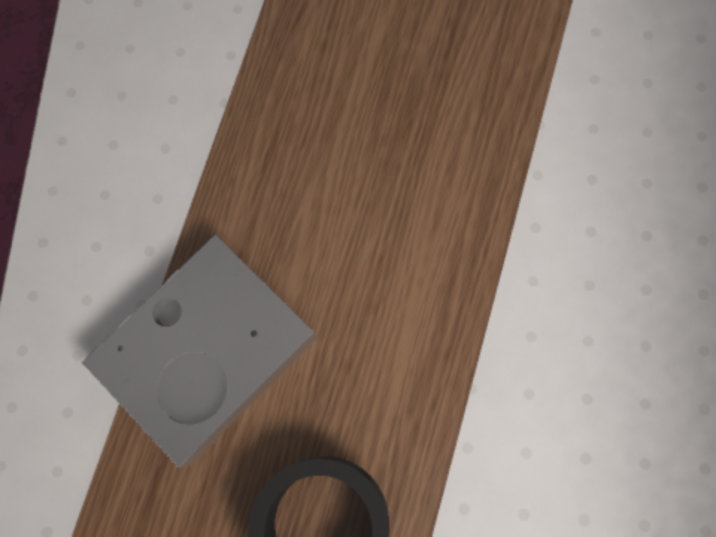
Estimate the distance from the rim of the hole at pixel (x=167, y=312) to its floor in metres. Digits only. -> 0.016
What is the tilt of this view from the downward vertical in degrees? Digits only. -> 13
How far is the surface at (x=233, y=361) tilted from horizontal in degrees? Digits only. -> 0
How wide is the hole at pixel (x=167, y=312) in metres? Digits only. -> 0.023
